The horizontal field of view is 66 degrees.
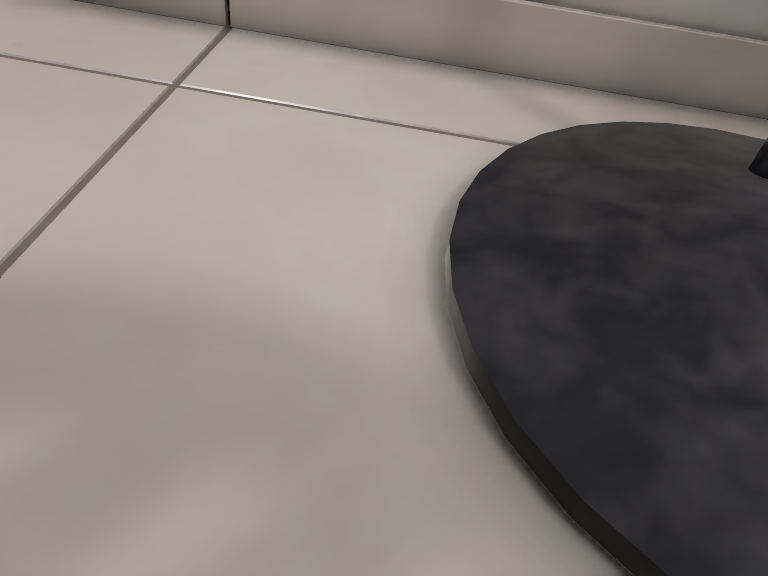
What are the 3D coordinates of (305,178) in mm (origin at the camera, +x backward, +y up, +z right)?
(-457, 84, -60)

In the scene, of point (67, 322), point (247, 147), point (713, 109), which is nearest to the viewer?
point (67, 322)

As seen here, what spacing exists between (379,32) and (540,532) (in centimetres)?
53.1

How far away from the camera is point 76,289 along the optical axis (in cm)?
34.7

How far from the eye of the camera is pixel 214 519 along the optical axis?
25.9cm

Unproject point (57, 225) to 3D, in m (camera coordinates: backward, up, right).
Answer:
(-0.385, 0.041, -0.212)

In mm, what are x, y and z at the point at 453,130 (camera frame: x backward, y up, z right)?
(-540, 143, 63)

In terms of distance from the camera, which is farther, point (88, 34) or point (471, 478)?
point (88, 34)

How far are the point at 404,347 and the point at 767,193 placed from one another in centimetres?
28.5

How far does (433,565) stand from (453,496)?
34 mm

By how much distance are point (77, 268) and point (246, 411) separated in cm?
15.0

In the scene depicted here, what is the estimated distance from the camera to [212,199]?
1.391 ft

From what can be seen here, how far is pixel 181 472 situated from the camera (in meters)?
0.272

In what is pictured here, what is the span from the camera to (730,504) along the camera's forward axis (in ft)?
0.853

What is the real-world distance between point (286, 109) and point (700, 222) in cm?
34.8

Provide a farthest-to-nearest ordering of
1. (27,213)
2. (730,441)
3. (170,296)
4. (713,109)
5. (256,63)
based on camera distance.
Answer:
(713,109) > (256,63) > (27,213) > (170,296) > (730,441)

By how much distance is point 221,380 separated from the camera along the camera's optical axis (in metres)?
0.312

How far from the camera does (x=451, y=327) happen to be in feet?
1.179

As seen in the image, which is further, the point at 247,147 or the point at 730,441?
the point at 247,147

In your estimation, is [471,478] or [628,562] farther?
[471,478]

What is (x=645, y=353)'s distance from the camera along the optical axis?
31.1 centimetres

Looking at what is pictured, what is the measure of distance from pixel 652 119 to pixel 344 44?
33.2 cm

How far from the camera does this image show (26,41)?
1.873 feet
